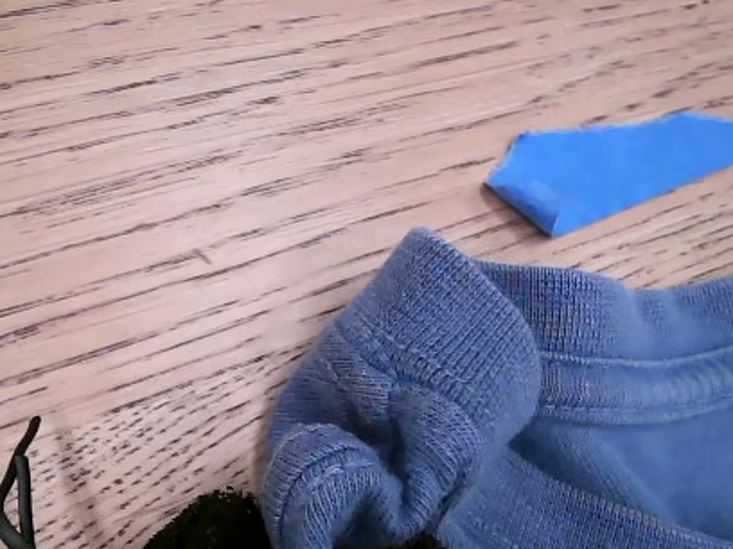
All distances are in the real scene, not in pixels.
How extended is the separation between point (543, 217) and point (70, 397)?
3.08 inches

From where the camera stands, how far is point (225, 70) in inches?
3.92

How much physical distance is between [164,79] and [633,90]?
0.285ft

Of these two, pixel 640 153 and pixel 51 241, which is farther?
pixel 640 153

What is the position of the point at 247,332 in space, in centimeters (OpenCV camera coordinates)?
(-1.7, 0.8, 8.8)

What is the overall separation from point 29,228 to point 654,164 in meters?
0.107

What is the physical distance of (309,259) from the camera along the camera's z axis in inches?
3.74

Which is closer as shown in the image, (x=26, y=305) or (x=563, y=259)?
(x=26, y=305)

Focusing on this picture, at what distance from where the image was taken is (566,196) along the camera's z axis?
11.3 centimetres

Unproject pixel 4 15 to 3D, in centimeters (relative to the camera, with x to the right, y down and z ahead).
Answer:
(-5.3, -3.8, 9.0)

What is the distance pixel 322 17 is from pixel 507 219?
0.046 metres

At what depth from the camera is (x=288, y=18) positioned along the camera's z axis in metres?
0.107

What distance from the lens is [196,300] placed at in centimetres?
8.7

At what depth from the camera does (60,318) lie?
0.080 metres

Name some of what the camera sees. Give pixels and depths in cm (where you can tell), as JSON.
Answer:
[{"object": "small blue scrap", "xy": [618, 167], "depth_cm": 11.9}, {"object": "collar", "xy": [403, 417]}]

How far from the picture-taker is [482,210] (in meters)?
0.108

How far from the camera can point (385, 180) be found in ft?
0.340
